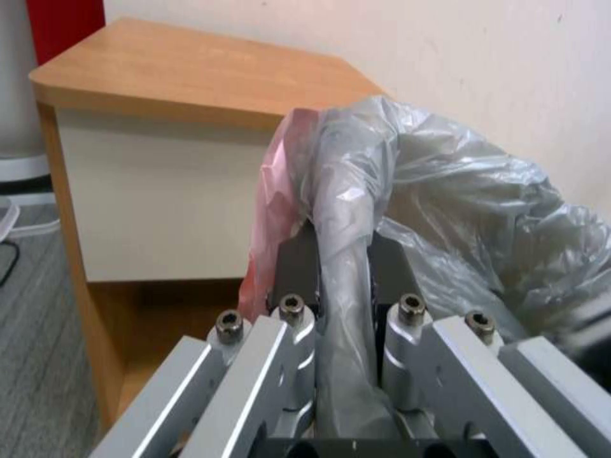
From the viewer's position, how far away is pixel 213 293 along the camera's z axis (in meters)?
0.651

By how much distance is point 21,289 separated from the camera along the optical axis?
657 millimetres

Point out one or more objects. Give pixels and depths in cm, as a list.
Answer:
- garbage bag (445, 191): 14.6 cm
- table (191, 70): 34.7 cm

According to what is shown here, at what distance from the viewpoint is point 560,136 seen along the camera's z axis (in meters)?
0.923

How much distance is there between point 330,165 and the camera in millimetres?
113

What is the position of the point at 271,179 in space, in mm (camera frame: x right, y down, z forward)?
(-14, -15, 130)

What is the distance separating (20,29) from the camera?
0.707 metres

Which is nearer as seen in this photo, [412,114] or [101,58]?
[412,114]

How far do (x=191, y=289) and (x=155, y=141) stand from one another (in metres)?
0.407

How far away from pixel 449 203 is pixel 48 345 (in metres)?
0.729

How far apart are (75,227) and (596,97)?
49.58 inches

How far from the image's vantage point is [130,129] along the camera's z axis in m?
0.276

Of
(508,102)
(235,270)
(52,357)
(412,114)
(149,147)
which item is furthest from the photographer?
(508,102)

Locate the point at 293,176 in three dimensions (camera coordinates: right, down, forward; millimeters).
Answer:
(-5, -16, 130)

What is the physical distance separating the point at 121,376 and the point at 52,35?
21.18 inches

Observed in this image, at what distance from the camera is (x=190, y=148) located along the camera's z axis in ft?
0.976

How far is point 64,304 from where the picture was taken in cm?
65.1

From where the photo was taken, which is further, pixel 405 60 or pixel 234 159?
pixel 405 60
